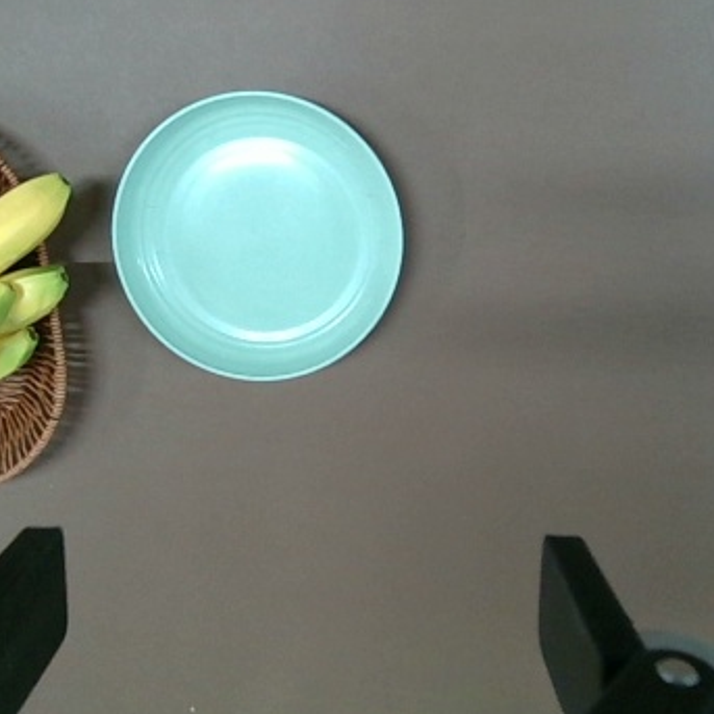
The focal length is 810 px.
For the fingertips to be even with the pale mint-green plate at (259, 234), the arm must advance 16.0 in.
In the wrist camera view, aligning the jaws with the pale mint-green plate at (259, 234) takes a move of 2.3 in left and 2.2 in up.
